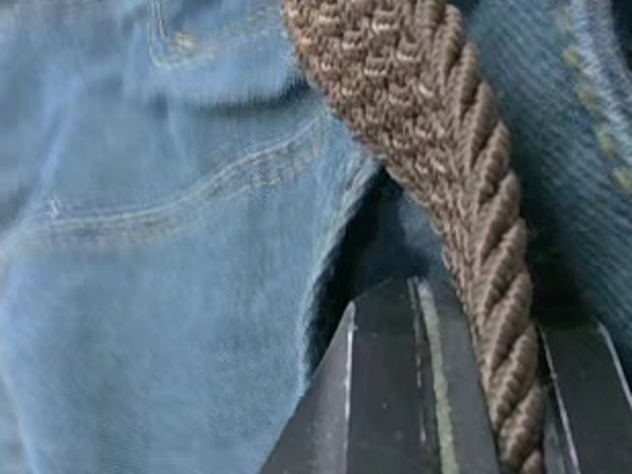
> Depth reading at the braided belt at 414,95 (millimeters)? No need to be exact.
84
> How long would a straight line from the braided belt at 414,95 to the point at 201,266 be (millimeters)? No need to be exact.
123
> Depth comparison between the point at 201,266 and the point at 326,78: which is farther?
point at 201,266
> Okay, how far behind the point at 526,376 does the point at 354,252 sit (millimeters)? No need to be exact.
47
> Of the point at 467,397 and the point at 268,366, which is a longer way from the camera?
point at 268,366
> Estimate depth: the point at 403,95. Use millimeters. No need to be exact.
86
